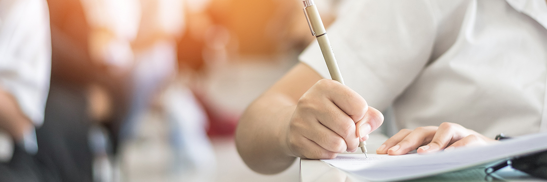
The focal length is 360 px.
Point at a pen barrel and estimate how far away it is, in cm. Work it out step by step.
Pixel: (330, 58)
Edges: (321, 36), (342, 83)
Apparent size = √((342 − 321)² + (83 − 36)²) = 51 px
Real size ≈ 4.8 cm
Depth = focal length × real size / apparent size = 360 × 4.8 / 51 = 33.9 cm
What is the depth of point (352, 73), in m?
0.49
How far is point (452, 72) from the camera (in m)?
0.47
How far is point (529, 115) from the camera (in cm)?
43.9
